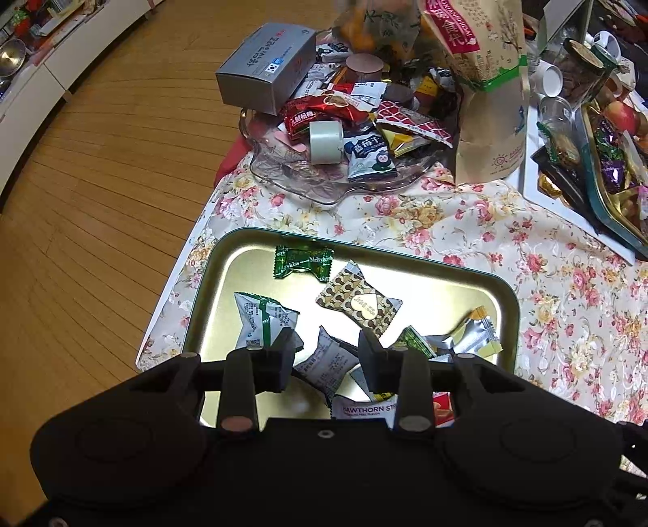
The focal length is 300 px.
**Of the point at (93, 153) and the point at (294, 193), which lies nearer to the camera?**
The point at (294, 193) is nearer.

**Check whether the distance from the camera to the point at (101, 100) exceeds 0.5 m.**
yes

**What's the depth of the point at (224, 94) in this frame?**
I'd say 0.312 m.

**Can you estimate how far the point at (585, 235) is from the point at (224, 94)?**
They're about 0.485 m apart.

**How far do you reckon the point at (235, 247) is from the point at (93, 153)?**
Approximately 0.967 m.

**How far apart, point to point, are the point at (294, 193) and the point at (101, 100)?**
I'd say 1.287 m.

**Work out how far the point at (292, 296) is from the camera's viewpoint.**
0.291 m.

